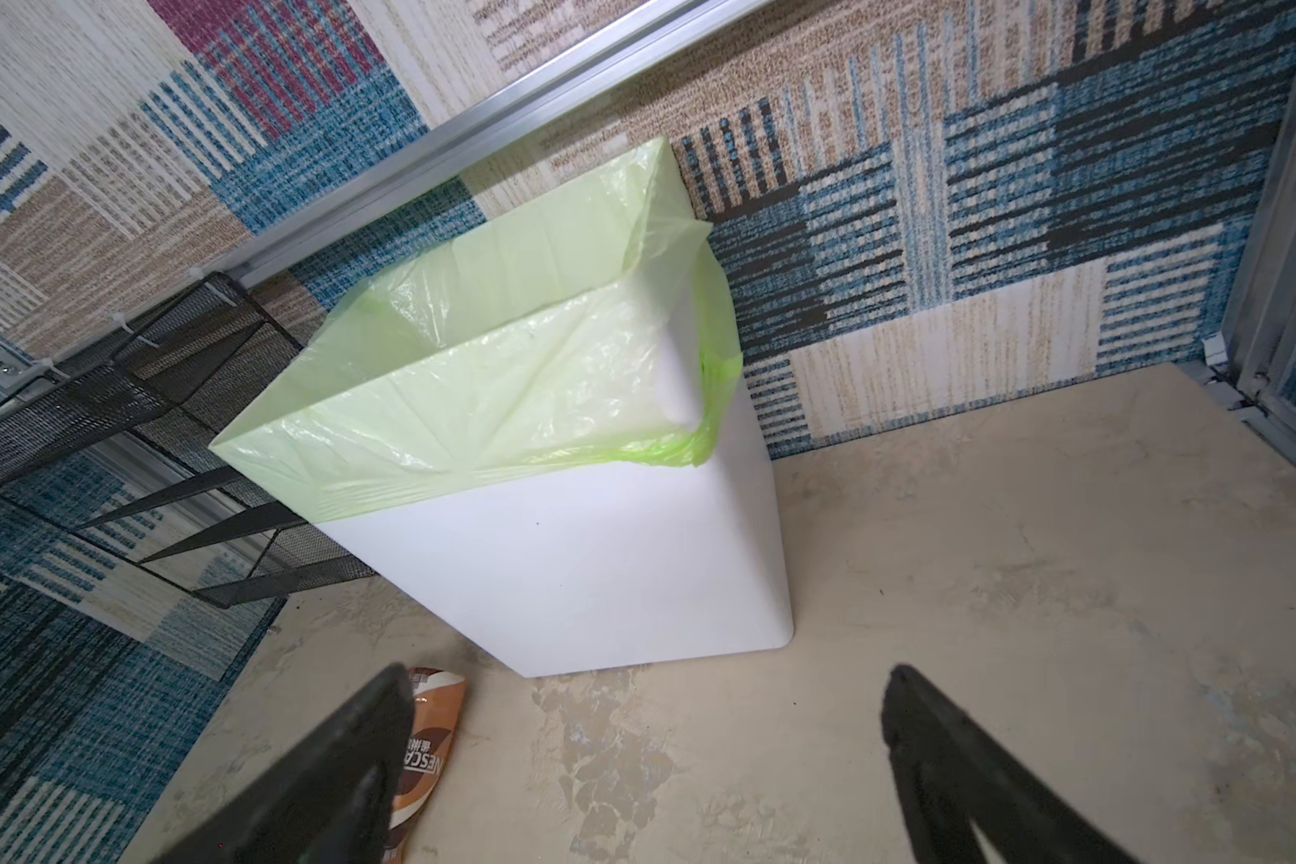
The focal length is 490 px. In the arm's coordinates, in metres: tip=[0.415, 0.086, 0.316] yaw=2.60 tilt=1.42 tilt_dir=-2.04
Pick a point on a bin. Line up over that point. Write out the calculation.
Bin: pixel (506, 425)
Where the gripper would land: below the picture
Gap right in the picture ≈ -0.083 m
Gap up in the picture ≈ 0.151 m
Picture right, in the arm's axes = (cos(yaw), sin(yaw)) = (cos(2.60), sin(2.60)) = (-0.857, 0.516)
Picture up, in the arm's axes = (-sin(yaw), cos(yaw)) = (-0.516, -0.857)
Move = gap right * picture right + gap up * picture up = -0.083 * (-0.857, 0.516) + 0.151 * (-0.516, -0.857) = (-0.007, -0.172) m
Target = tip + move = (0.415, 0.086) + (-0.007, -0.172) = (0.408, -0.086) m
Distance to move = sqrt((-0.007)^2 + (-0.172)^2) = 0.172 m
Lined up to begin with (within 0.02 m)? 0.172 >= 0.02, so no
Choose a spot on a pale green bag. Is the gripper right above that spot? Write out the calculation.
Pale green bag: pixel (472, 374)
Where the gripper would land: below the picture
Gap right in the picture ≈ -0.081 m
Gap up in the picture ≈ 0.151 m
Picture right, in the arm's axes = (cos(yaw), sin(yaw)) = (cos(2.60), sin(2.60)) = (-0.857, 0.516)
Picture up, in the arm's axes = (-sin(yaw), cos(yaw)) = (-0.516, -0.857)
Move = gap right * picture right + gap up * picture up = -0.081 * (-0.857, 0.516) + 0.151 * (-0.516, -0.857) = (-0.008, -0.171) m
Target = tip + move = (0.415, 0.086) + (-0.008, -0.171) = (0.407, -0.085) m
Distance to move = sqrt((-0.008)^2 + (-0.171)^2) = 0.171 m
Lined up (within 0.02 m)? 0.171 >= 0.02, so no
